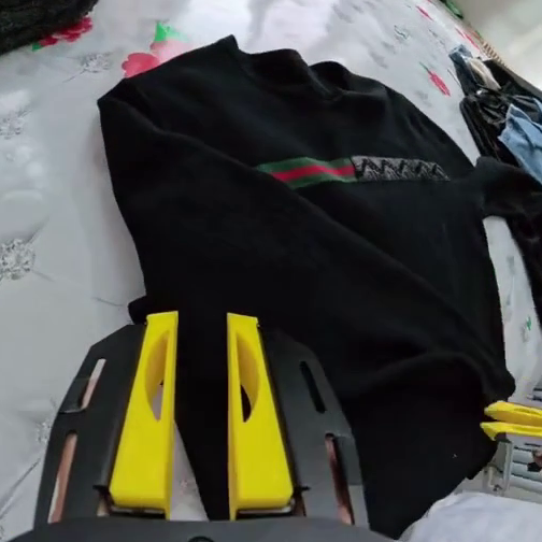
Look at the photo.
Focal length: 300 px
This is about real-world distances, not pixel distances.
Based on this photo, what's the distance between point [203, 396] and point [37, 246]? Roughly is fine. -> About 27 centimetres
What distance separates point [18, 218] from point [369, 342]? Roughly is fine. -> About 51 centimetres
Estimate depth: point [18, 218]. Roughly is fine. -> About 29 centimetres
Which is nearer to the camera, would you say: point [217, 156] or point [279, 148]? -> Point [217, 156]
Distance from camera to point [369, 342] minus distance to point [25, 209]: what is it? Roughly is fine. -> About 14 centimetres
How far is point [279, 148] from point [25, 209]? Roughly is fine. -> About 37 centimetres
